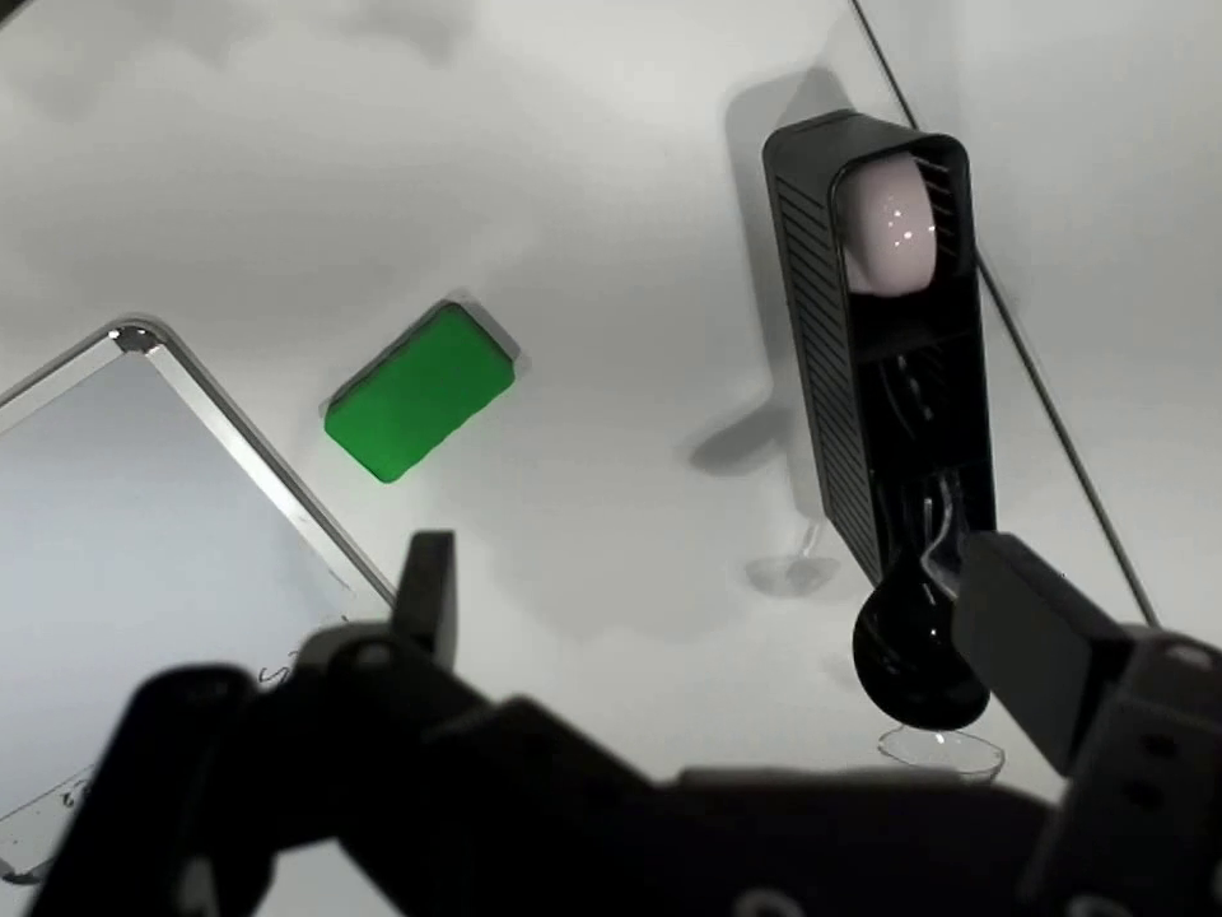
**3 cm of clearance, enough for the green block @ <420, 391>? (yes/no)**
no

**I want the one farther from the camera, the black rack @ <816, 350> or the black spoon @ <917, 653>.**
the black rack

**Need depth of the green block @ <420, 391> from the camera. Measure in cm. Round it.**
roughly 53 cm

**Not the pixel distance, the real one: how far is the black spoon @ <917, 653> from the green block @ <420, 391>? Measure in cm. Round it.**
roughly 29 cm

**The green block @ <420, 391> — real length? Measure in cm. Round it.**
roughly 11 cm

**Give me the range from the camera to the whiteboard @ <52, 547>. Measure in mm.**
roughly 560 mm

